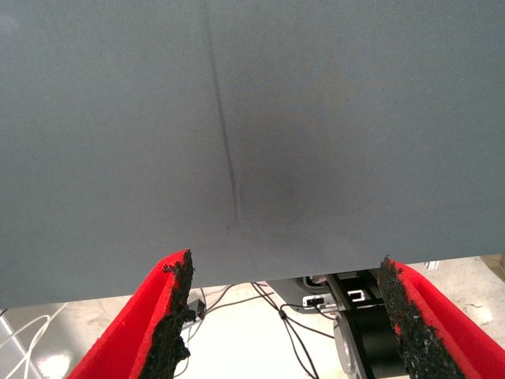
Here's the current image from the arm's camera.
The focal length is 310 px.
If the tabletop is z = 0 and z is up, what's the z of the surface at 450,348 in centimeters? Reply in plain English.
Its height is 19.7 centimetres.
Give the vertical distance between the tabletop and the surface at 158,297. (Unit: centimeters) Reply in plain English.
Its height is 17.9 centimetres.
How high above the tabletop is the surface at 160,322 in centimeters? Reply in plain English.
It's 18.7 centimetres up.
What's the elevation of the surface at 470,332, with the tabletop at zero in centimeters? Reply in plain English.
Its height is 19.3 centimetres.
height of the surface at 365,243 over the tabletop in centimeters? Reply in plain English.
It's 0.0 centimetres up.
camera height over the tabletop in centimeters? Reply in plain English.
The camera is at 23.8 centimetres.
